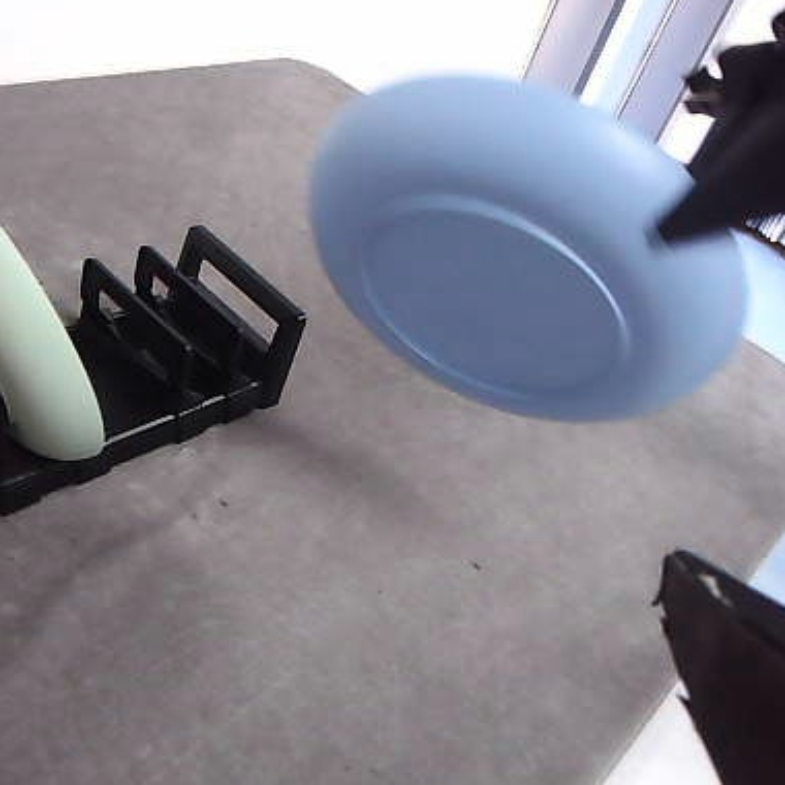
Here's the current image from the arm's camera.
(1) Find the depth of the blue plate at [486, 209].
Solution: approximately 35.4 cm
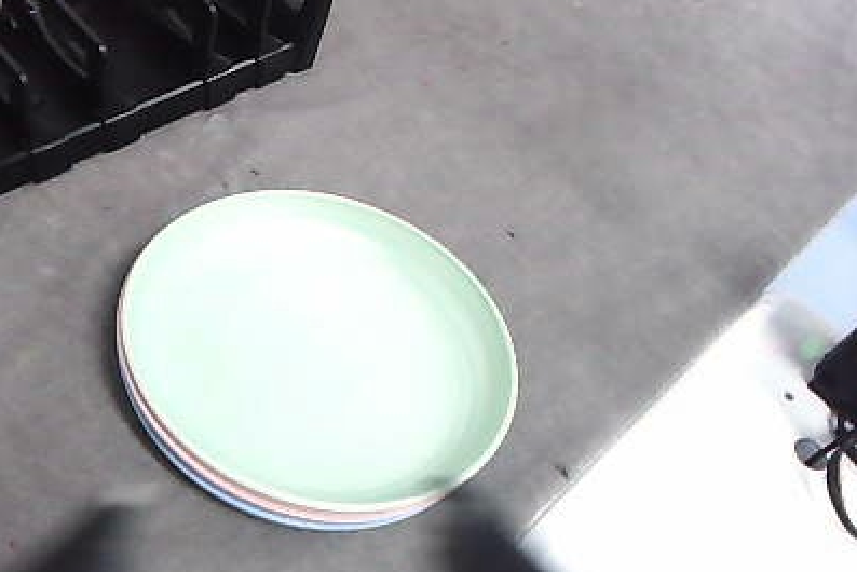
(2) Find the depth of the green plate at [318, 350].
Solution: approximately 52.3 cm
